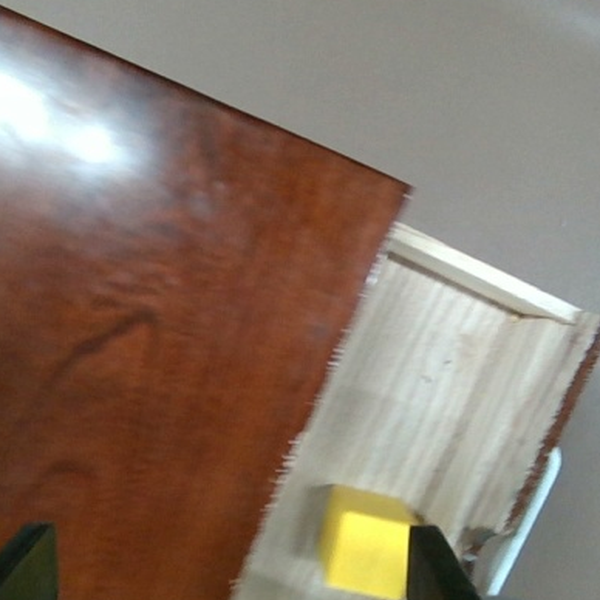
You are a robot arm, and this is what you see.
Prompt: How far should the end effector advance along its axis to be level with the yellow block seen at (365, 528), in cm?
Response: 18.6 centimeters

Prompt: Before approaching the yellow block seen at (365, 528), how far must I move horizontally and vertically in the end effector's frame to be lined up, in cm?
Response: 6.7 centimeters to the right / 7.2 centimeters down

